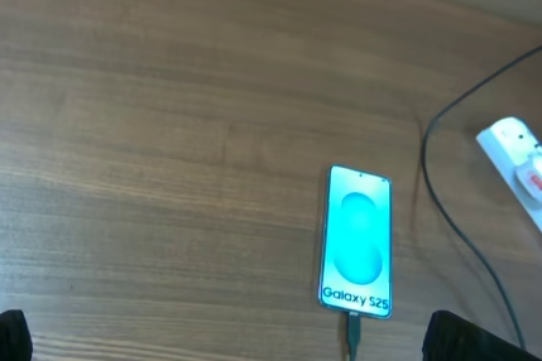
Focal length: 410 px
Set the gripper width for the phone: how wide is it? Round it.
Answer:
Roughly 7 cm.
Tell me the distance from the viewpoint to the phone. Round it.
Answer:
Roughly 40 cm from the viewpoint.
